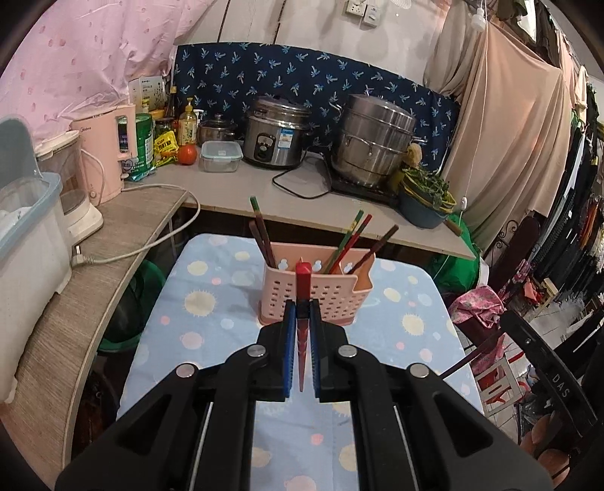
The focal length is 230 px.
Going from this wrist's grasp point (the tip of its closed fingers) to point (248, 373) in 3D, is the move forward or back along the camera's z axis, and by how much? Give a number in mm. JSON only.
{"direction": "back", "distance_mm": 68}

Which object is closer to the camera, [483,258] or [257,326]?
[257,326]

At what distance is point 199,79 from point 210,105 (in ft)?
0.49

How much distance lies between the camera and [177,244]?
67.3 centimetres

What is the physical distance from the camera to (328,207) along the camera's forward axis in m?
0.71

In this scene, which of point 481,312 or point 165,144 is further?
point 481,312

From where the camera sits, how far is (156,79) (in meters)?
0.68

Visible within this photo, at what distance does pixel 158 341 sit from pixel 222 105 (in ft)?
3.40

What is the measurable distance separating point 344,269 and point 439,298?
34.2 cm

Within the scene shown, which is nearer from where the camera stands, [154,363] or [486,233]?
[154,363]

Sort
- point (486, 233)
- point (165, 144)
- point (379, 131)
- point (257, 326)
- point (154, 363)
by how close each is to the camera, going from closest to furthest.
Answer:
point (154, 363)
point (257, 326)
point (379, 131)
point (165, 144)
point (486, 233)

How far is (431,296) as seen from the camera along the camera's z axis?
54.2cm

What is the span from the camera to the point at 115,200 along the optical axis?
0.46 m

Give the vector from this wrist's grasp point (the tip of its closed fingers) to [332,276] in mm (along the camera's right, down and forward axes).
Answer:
(42, 9, 190)

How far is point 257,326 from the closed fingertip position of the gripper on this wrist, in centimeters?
29.1

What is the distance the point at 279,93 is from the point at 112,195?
801mm

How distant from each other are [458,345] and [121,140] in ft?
3.38

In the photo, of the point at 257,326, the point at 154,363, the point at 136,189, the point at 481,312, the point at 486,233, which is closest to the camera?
the point at 154,363

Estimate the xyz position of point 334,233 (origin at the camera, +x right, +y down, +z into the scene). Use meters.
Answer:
(0.097, -0.036, 0.686)

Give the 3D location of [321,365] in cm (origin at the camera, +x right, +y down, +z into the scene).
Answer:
(0.7, 4.0, 6.9)

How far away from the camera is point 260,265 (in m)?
0.51

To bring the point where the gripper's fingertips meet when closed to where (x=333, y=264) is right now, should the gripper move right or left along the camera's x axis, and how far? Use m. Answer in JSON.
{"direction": "right", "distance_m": 0.053}

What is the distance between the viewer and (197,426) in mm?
46

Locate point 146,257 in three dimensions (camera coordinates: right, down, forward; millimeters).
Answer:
(-500, 39, 623)

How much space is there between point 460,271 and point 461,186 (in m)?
0.44

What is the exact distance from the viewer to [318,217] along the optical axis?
25.66 inches

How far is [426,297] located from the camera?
533mm
